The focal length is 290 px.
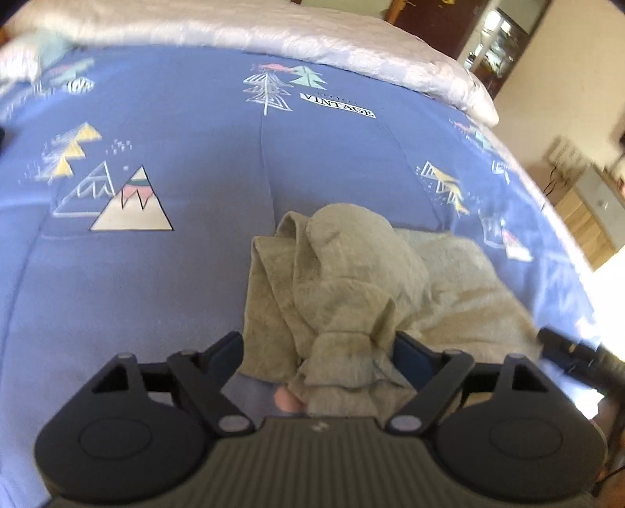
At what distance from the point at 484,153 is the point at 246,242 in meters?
0.722

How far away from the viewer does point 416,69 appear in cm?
71.3

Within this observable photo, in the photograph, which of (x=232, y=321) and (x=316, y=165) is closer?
(x=232, y=321)

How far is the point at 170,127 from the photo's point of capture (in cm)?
32.8

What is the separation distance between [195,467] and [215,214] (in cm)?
25.1

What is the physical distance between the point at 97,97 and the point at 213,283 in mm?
444

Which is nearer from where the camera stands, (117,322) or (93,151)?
(117,322)

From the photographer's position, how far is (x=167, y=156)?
0.293 m

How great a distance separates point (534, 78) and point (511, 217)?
5.757ft

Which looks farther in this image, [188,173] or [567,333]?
[567,333]

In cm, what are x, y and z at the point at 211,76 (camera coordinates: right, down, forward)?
(-21.2, -37.7, 45.5)

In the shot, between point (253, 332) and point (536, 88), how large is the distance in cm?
220.9

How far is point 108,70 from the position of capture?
15.26 inches

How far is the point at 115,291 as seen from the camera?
0.623 feet

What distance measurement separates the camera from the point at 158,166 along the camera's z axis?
0.280 metres

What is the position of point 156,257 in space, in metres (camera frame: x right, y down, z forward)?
(-0.138, -0.010, 0.220)

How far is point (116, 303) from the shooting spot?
185 millimetres

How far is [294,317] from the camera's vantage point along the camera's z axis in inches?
8.15

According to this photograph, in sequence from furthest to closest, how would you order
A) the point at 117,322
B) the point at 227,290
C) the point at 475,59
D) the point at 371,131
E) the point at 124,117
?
the point at 475,59, the point at 371,131, the point at 124,117, the point at 227,290, the point at 117,322

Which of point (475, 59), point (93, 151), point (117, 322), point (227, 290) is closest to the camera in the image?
point (117, 322)

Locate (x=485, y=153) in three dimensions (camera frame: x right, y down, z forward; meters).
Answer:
(0.456, -0.318, 0.669)

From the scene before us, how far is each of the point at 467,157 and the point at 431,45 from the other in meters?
2.166

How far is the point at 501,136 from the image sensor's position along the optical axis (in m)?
1.627
